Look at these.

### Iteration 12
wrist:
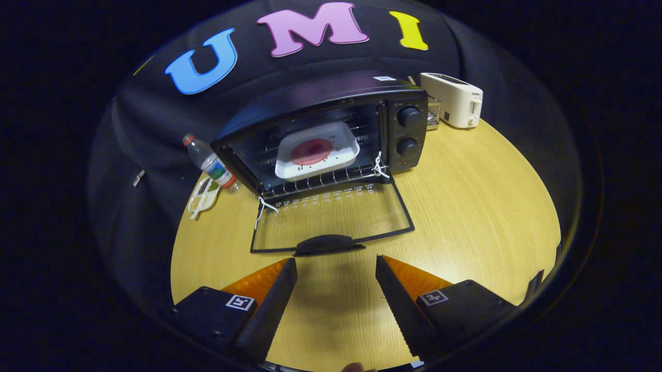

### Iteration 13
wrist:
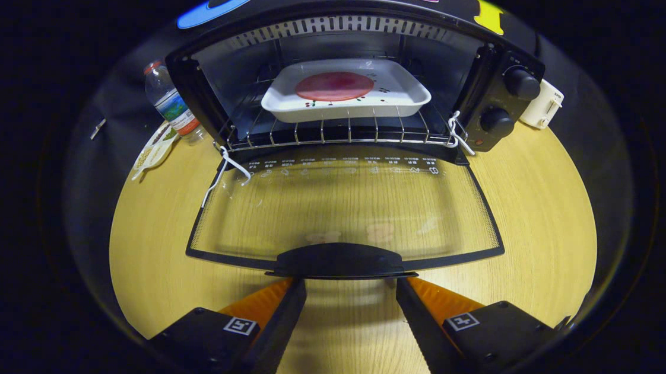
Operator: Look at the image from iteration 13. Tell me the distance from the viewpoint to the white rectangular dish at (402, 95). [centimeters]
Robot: 16.1 cm.
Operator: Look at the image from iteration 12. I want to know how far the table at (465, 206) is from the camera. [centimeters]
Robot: 23.4 cm.
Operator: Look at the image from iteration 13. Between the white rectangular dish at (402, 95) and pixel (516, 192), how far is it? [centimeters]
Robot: 19.7 cm.
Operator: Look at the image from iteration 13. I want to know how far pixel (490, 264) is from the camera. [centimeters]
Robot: 12.6 cm.
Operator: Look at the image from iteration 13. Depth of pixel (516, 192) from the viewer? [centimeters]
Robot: 16.4 cm.
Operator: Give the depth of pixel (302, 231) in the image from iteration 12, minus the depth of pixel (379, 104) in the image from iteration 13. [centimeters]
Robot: 13.7 cm.
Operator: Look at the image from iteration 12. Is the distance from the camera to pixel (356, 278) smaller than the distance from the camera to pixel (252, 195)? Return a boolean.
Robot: True
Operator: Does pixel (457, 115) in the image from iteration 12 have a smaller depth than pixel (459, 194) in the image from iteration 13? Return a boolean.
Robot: False
